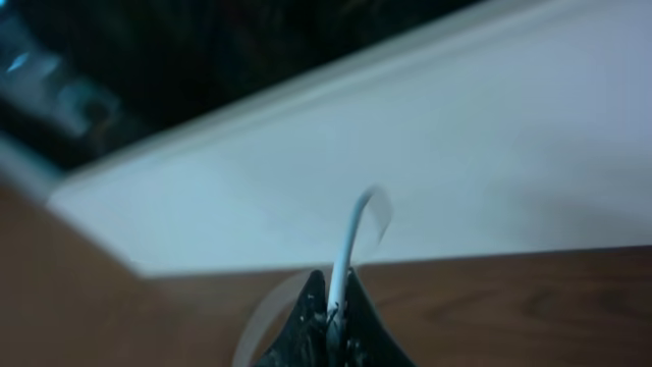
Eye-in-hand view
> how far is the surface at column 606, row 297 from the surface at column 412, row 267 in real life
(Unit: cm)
About 27.1 cm, straight-line.
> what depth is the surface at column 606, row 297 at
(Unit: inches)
Somewhere near 16.8 in.
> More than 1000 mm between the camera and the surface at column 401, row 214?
no
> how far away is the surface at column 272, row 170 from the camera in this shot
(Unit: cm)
Approximately 55.7 cm.
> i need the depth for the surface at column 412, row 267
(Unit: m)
Estimated at 0.600 m.
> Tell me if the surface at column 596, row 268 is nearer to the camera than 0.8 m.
yes
